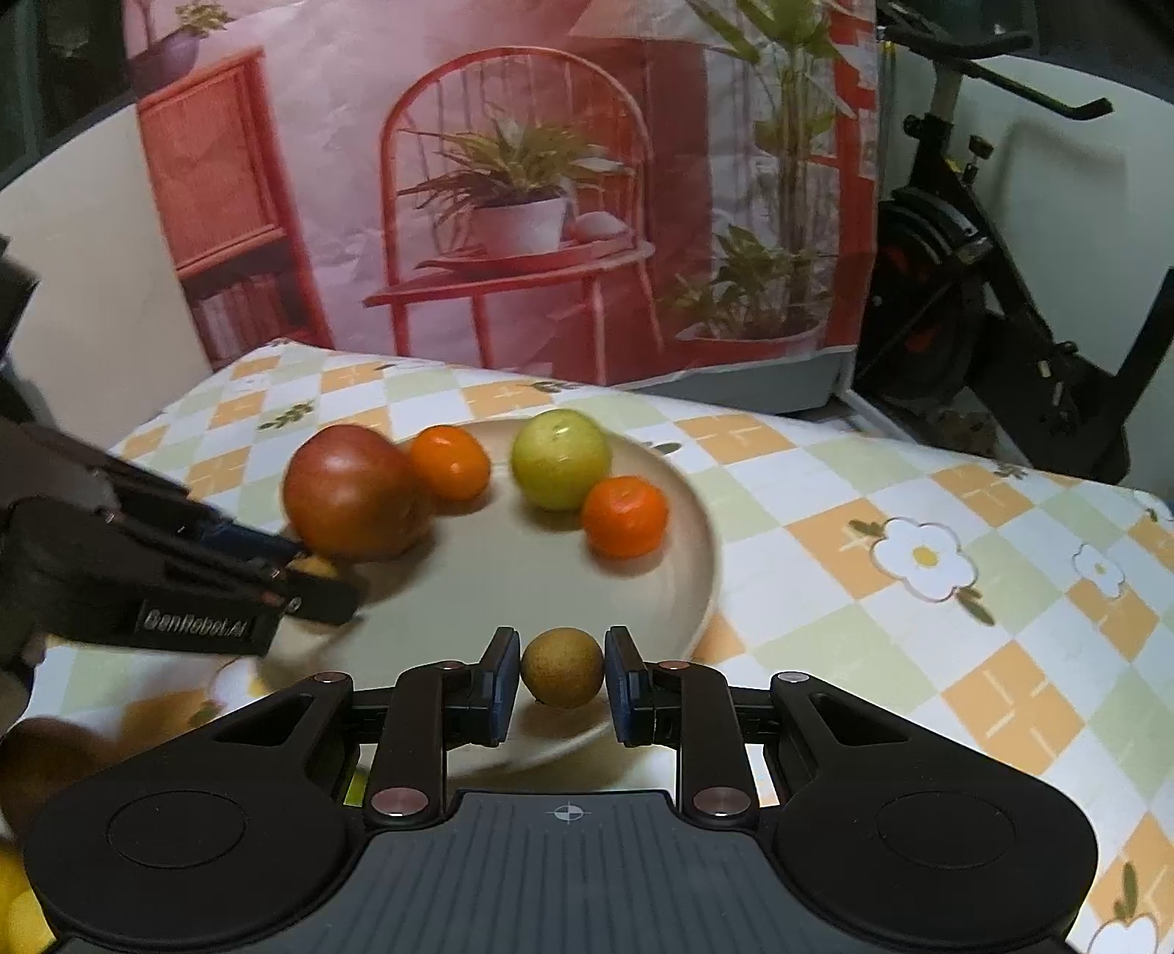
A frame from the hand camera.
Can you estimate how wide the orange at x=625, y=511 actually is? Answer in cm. 3.7 cm
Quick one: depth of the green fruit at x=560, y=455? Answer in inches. 9.5 in
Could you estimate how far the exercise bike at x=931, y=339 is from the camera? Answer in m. 0.918 m
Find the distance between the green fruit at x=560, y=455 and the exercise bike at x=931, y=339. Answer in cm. 108.5 cm
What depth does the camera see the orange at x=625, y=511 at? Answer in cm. 22.3 cm
